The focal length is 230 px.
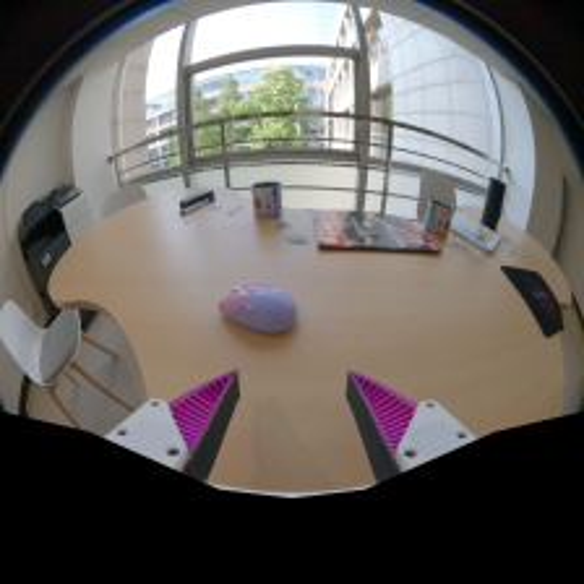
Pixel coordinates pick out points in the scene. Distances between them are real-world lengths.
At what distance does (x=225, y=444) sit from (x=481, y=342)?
0.342 m

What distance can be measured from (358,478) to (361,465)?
0.044ft

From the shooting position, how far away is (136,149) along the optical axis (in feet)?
4.978

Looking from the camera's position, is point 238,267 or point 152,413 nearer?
point 152,413

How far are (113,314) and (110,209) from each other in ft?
3.946

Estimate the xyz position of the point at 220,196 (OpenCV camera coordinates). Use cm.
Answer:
(-25.7, -33.6, 73.6)

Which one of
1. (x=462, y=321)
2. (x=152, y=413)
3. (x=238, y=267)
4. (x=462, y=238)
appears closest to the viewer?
(x=152, y=413)

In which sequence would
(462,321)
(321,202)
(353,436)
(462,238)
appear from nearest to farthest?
(353,436), (462,321), (462,238), (321,202)

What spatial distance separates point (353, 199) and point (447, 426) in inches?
77.02

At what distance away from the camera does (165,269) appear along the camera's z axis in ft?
1.246

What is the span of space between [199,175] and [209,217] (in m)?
1.537

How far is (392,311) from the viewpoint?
29.1 cm

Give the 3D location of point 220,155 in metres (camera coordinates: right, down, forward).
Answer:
(-0.611, -1.154, 1.614)

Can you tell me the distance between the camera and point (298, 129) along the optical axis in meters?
1.429

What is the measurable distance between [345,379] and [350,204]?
73.08 inches

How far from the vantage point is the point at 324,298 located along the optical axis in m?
0.314

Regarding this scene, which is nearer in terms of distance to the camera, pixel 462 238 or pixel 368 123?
pixel 462 238

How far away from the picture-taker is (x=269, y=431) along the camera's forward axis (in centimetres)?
17.6

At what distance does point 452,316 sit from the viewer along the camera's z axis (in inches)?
10.86

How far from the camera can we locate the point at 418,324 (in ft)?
0.886

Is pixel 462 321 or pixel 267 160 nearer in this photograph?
pixel 462 321

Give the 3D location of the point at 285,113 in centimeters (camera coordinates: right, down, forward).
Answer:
(-5.2, -132.1, 130.7)

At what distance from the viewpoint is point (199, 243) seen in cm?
45.3
